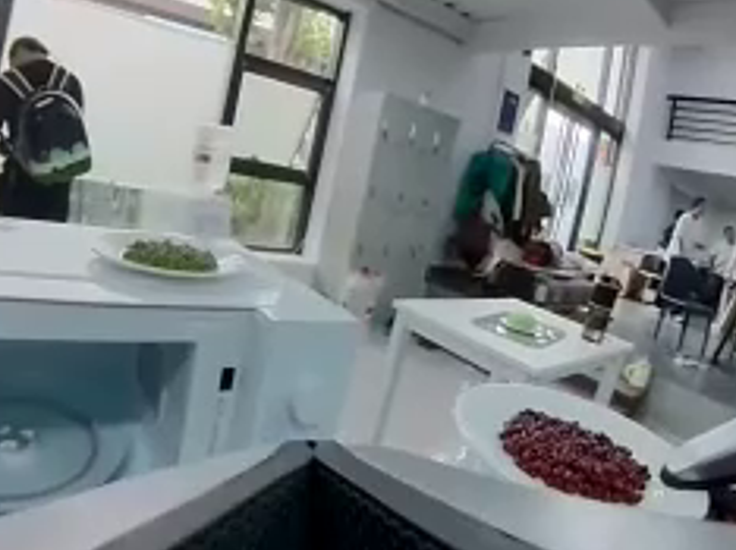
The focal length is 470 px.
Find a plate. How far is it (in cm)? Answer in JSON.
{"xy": [121, 243], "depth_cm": 46.9}
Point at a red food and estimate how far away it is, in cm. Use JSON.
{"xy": [552, 451], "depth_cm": 24.5}
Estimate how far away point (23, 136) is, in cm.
196.5
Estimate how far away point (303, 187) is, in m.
4.14
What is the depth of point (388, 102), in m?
3.50
